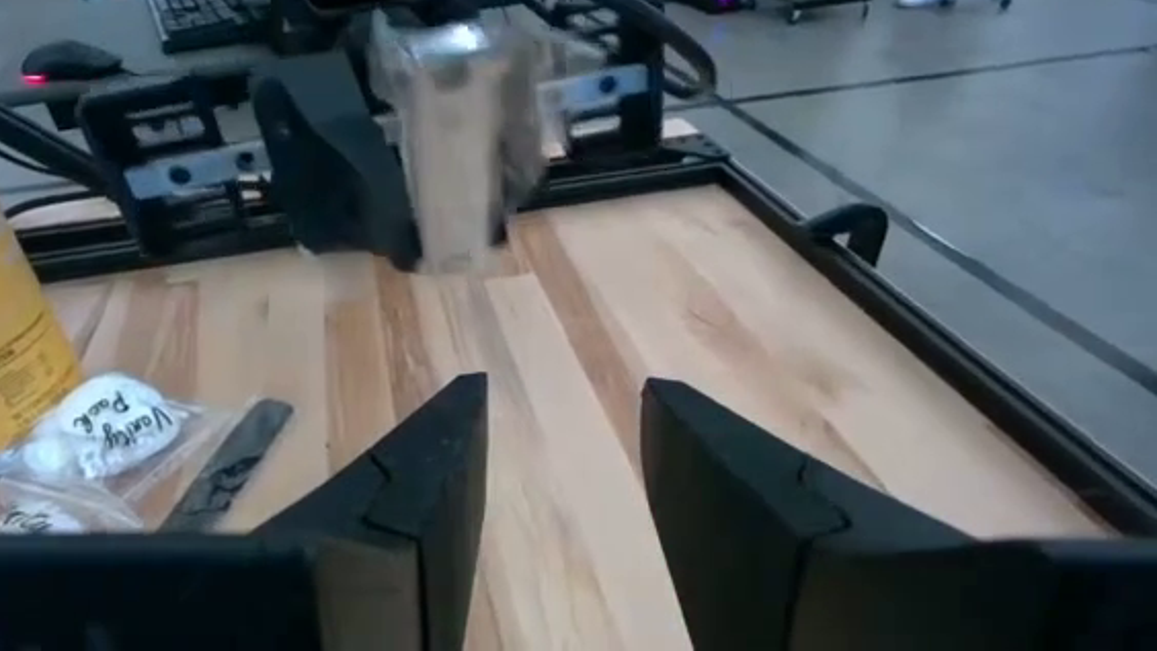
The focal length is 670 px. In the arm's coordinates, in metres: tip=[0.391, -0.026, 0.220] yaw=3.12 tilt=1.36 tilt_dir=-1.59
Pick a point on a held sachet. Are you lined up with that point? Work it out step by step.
Held sachet: pixel (450, 138)
Spot straight below the gripper: below the image
Gap right in the image ≈ -0.017 m
Gap up in the image ≈ 0.022 m
Image right, in the arm's axes = (cos(yaw), sin(yaw)) = (cos(3.12), sin(3.12)) = (-1.000, 0.022)
Image up, in the arm's axes = (-sin(yaw), cos(yaw)) = (-0.022, -1.000)
Move = gap right * image right + gap up * image up = -0.017 * (-1.000, 0.022) + 0.022 * (-0.022, -1.000) = (0.017, -0.022) m
Goal = tip + move = (0.391, -0.026) + (0.017, -0.022) = (0.408, -0.048) m
Distance to move = sqrt(0.017^2 + (-0.022)^2) = 0.028 m
Lined up (within 0.02 m)? 0.028 >= 0.02, so no
